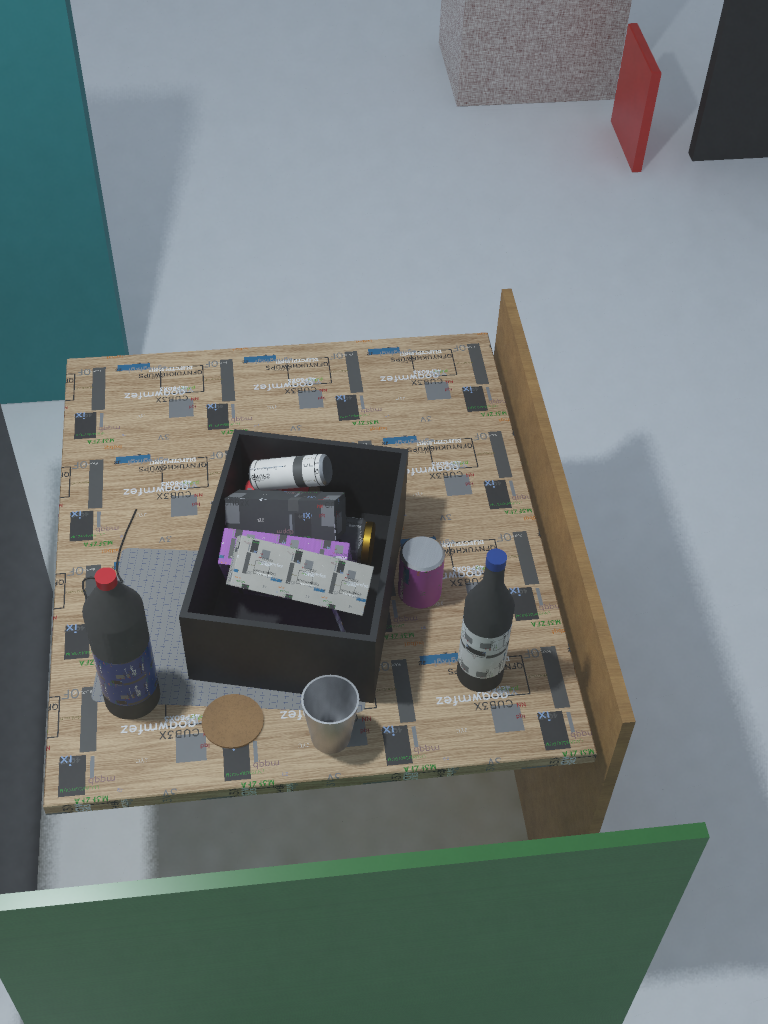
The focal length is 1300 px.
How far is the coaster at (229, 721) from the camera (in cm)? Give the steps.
Real span ≈ 9.5 cm
Edges: (202, 721), (263, 721)
Apparent span = 263 - 202 = 61 px
Distance from the camera = focal length × real span / apparent span = 1300 × 9.5 / 61 = 202.5 cm
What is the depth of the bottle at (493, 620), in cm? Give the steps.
Real span ≈ 7.2 cm
Edges: (463, 617), (511, 623)
Apparent span = √((511 - 463)² + (623 - 617)²) = 48 px
Distance from the camera = focal length × real span / apparent span = 1300 × 7.2 / 48 = 195.0 cm
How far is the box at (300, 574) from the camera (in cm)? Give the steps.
Real span ≈ 20.8 cm
Edges: (232, 559), (367, 590)
Apparent span = √((367 - 232)² + (590 - 559)²) = 139 px
Distance from the camera = focal length × real span / apparent span = 1300 × 20.8 / 139 = 194.5 cm
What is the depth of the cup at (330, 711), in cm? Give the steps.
Real span ≈ 12.2 cm
Edges: (330, 675), (330, 753)
Apparent span = 753 - 675 = 78 px
Distance from the camera = focal length × real span / apparent span = 1300 × 12.2 / 78 = 203.3 cm
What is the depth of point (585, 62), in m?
4.480
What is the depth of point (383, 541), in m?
2.275
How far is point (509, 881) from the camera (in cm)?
157.2
